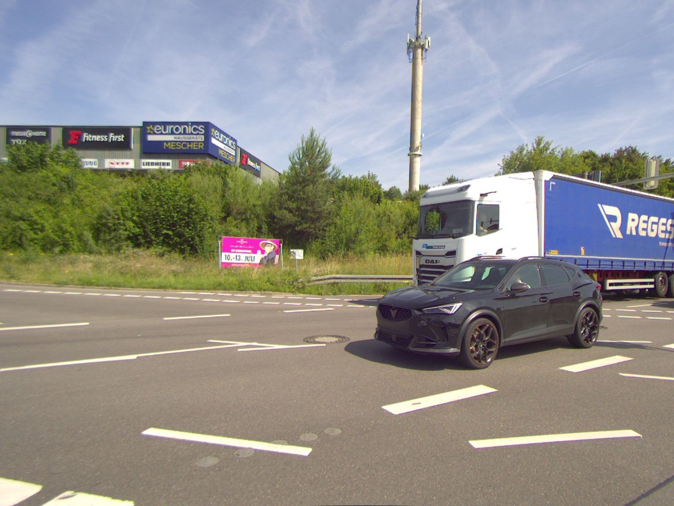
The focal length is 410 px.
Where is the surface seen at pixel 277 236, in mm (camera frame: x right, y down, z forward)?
(-4044, -1117, 29099)

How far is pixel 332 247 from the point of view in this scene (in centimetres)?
2861

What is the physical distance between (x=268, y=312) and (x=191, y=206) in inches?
589

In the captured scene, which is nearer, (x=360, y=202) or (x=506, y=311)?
(x=506, y=311)

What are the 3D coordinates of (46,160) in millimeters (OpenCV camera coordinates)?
(-16776, -5128, 25455)

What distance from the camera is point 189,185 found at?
2485 centimetres

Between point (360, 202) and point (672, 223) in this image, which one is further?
point (360, 202)

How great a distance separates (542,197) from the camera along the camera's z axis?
1225cm

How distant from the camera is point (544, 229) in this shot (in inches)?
486

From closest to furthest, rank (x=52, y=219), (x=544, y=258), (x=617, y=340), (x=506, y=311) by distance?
(x=506, y=311) → (x=617, y=340) → (x=544, y=258) → (x=52, y=219)

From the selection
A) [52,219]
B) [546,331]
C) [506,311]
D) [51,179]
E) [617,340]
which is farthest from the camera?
[51,179]

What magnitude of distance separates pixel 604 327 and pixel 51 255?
23.3 m

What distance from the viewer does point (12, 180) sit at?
2333 centimetres

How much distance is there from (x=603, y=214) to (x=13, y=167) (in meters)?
30.7

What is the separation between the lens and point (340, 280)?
56.6ft

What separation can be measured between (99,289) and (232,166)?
1461cm

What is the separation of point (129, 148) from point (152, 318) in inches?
1576

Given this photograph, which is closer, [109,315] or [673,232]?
[109,315]

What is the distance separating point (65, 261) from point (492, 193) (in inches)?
726

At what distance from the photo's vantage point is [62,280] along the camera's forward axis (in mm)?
16479

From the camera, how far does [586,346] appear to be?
6612mm

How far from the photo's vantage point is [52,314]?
10120 mm

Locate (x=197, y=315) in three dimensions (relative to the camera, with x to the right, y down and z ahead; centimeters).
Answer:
(-330, 142, 1012)
